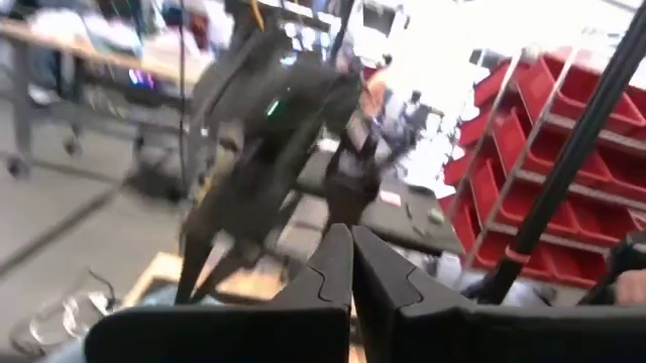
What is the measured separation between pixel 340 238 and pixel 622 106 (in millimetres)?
2465

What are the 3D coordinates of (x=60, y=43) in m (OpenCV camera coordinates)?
(-1.797, -0.956, 2.188)

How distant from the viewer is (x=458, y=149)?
2.583m

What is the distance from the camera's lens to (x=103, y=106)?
3.179m

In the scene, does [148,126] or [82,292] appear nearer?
[82,292]

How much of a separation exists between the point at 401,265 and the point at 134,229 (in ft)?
8.271

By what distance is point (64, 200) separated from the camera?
2.284 m

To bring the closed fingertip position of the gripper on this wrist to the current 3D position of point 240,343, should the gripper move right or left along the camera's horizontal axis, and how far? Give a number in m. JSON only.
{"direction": "left", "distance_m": 0.019}

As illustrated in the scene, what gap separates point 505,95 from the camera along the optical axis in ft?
7.158

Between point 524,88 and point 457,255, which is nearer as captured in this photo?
point 457,255

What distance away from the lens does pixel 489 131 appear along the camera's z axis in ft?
7.425

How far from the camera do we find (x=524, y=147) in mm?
1867

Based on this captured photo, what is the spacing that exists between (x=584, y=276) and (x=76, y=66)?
4.485 m

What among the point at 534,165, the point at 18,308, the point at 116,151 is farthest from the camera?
the point at 116,151

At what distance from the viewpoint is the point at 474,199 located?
223.2 cm

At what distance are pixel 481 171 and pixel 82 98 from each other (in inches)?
142.96

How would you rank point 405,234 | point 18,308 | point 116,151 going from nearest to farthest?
point 405,234, point 18,308, point 116,151

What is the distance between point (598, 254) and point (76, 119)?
421.0cm

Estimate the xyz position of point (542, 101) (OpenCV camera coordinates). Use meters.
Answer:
(1.212, -0.469, 1.812)

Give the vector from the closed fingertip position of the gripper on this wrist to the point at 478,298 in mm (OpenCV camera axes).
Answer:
(323, 229, 598)

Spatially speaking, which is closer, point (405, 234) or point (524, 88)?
point (405, 234)

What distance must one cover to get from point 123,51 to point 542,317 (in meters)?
2.895

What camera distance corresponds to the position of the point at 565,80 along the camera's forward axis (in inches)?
69.83

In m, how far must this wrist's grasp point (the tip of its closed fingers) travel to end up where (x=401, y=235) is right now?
0.937

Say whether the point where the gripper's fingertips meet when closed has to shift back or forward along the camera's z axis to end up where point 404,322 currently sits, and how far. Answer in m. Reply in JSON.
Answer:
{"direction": "back", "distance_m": 0.052}

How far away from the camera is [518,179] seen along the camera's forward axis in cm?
191.5

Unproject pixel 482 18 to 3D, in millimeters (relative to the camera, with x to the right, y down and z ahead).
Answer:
(1868, -1980, 3852)
